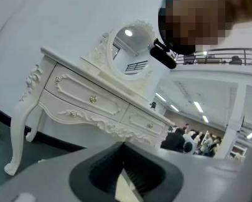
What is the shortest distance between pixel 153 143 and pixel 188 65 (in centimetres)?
306.8

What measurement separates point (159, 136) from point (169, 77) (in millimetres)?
3084

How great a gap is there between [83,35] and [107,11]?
0.333m

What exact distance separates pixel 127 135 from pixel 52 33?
36.07 inches

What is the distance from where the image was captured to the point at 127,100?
47.3 cm

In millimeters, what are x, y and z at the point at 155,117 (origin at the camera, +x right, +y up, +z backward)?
(188, -107, -591)

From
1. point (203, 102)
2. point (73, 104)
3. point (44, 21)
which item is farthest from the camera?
point (203, 102)

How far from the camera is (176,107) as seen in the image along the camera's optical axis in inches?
220.33

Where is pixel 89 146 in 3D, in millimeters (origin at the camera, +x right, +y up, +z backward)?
(-370, -468, -874)

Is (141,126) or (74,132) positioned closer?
(141,126)

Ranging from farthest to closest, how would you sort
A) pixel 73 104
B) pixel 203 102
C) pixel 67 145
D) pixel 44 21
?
pixel 203 102 → pixel 67 145 → pixel 44 21 → pixel 73 104

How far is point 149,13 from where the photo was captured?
0.814 m

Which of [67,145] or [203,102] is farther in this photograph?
[203,102]

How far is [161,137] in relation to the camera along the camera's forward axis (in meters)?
0.707

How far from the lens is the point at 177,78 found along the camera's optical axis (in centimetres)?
303.5

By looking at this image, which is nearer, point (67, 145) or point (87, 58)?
point (87, 58)

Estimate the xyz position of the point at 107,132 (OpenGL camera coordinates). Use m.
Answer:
(-0.096, -0.169, -0.473)

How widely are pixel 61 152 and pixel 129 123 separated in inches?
28.05

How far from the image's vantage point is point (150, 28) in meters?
0.830

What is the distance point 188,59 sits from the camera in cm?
301.1

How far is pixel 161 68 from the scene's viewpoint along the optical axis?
1084mm

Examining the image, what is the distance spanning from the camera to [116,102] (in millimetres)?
458

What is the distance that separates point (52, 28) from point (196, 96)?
4850 mm
